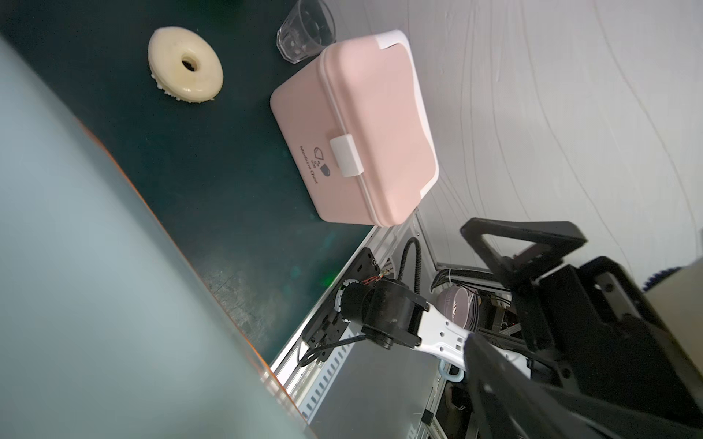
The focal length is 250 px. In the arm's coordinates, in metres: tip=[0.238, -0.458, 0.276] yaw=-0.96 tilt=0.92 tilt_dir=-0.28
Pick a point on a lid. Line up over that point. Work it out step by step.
Lid: at (384, 150)
Spot straight below the gripper: (183, 271)
Gap right in the picture ≈ 0.166 m
Gap up in the picture ≈ 0.132 m
Picture right, in the arm's axes = (cos(yaw), sin(yaw)) = (cos(-0.96), sin(-0.96)) = (0.574, -0.819)
Picture up, in the arm's axes = (-sin(yaw), cos(yaw)) = (0.819, 0.574)
Move = gap right × picture right + gap up × picture up = 0.166 × (0.574, -0.819) + 0.132 × (0.819, 0.574) = (0.203, -0.060) m
Target = tip + move = (0.238, -0.458) + (0.203, -0.060) = (0.441, -0.518) m
Distance to move = √(0.203² + (-0.060)²) = 0.212 m
Lined up already (within 0.02 m)? 0.212 ≥ 0.02, so no
